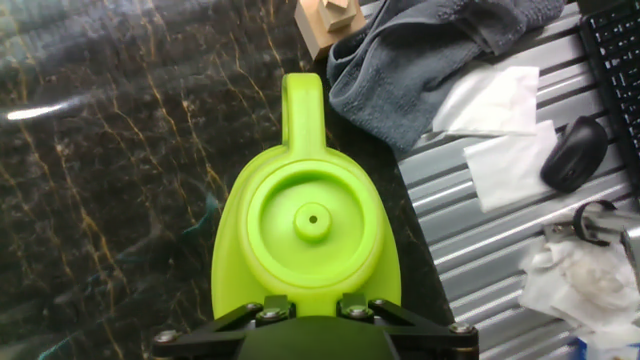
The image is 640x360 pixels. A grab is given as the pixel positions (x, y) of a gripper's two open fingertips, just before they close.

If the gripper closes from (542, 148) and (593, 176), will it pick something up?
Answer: Yes

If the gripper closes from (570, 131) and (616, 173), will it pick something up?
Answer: No

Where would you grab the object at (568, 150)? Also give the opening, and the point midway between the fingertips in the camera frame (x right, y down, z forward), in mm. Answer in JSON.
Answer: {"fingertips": [[547, 133], [597, 172]], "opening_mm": 90, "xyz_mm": [331, -30, 602]}

